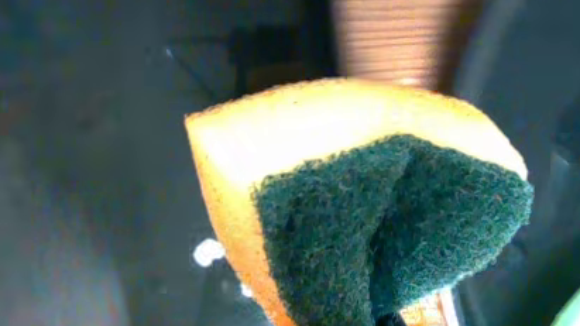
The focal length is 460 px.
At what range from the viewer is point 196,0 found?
6.97 inches

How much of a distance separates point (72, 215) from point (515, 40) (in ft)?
0.641

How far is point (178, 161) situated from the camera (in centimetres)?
19.1

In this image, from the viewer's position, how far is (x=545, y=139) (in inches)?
7.71

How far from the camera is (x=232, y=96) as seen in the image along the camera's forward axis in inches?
7.32

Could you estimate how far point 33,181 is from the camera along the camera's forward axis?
0.620 feet

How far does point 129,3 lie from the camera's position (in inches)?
6.93

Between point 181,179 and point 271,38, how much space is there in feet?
0.221

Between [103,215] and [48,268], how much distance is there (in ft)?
0.104

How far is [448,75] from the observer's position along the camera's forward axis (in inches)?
7.48

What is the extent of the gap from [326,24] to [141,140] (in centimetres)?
8.6

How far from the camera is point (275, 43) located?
0.599 feet

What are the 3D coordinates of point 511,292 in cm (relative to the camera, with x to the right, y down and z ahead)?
(10.8, 6.3, 21.0)

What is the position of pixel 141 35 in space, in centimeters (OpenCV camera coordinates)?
(-5.4, -4.7, 17.9)

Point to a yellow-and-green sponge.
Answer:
[376, 219]
